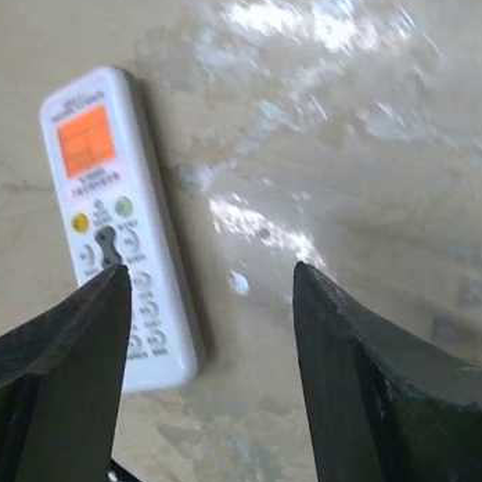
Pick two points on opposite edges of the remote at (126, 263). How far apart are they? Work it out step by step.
True size ≈ 12.8 cm
Edges: (81, 78), (158, 389)
Size in pixels = √((158 - 81)² + (389 - 78)²) = 320 px
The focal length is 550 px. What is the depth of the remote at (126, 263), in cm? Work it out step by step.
Depth = focal length × true size / size in pixels = 550 × 12.8 / 320 = 22.0 cm
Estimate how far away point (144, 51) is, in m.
0.23
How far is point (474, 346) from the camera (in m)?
0.17
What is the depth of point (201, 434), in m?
0.23
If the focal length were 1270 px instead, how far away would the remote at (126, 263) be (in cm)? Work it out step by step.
Depth = focal length × true size / size in pixels = 1270 × 12.8 / 320 = 50.8 cm
